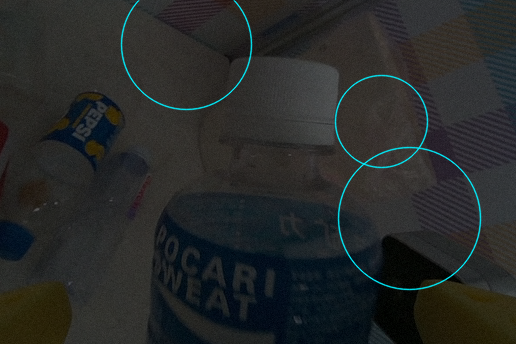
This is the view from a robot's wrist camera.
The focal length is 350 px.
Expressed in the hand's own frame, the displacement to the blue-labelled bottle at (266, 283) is 0.6 cm right, 1.0 cm up and 0.5 cm back.
